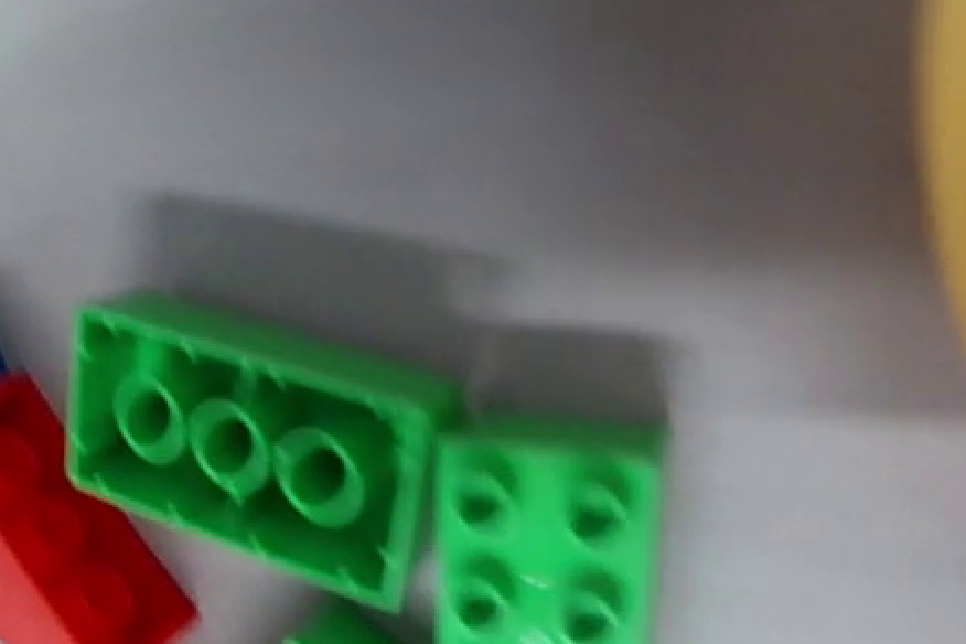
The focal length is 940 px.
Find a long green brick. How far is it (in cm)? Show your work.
Position in the image: (552, 620)
Edge pixels: (436, 611), (654, 624)
Span in pixels = sqrt((654 - 436)**2 + (624 - 611)**2) = 218 px
Actual span ~ 3.1 cm
Depth = focal length * actual span / span in pixels = 940 * 3.1 / 218 = 13.4 cm
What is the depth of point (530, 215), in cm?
13.7
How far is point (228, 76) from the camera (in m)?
0.139
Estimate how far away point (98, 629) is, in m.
0.147
